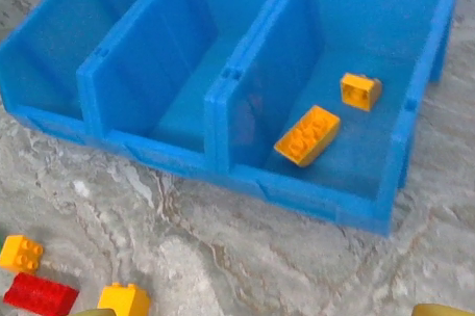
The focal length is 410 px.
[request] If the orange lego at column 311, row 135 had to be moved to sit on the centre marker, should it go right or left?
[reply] Left
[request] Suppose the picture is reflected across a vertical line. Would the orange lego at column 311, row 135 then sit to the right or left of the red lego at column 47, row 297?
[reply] Left
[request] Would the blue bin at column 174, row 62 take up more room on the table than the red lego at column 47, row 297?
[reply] Yes
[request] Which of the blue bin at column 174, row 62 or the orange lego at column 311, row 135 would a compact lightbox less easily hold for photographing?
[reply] The blue bin
